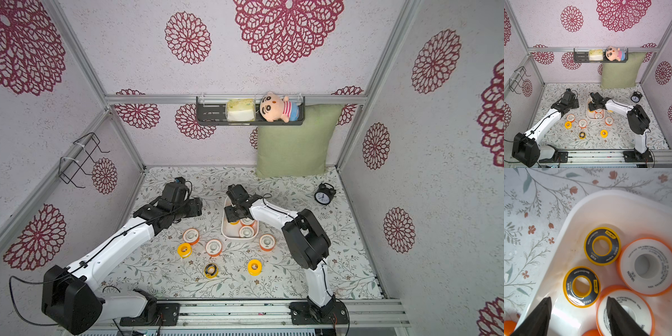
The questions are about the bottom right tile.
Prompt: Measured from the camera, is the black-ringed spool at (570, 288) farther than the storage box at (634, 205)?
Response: yes

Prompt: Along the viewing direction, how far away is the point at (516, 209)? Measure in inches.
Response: 7 in

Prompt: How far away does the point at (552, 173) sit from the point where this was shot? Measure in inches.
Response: 7 in

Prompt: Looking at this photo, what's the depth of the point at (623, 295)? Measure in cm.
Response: 13 cm

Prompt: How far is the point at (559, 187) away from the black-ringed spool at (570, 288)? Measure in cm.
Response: 18 cm

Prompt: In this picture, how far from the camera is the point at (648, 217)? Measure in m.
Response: 0.12 m

